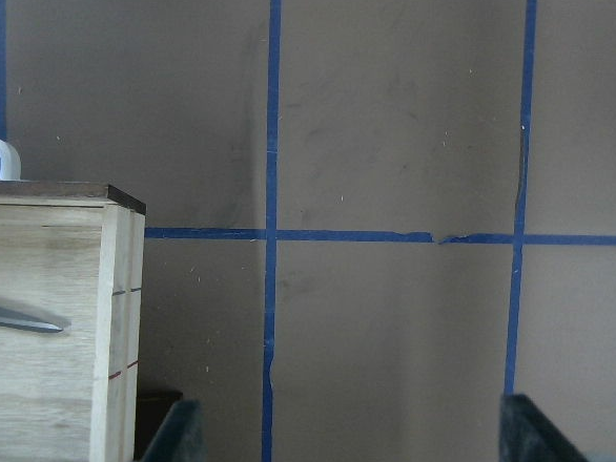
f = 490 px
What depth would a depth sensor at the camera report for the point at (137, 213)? Around 34.7 centimetres.
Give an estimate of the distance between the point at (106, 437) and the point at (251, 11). Around 36.1 centimetres.
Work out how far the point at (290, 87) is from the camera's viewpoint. Around 44.6 centimetres.
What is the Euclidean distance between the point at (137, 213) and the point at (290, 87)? Around 18.8 centimetres.
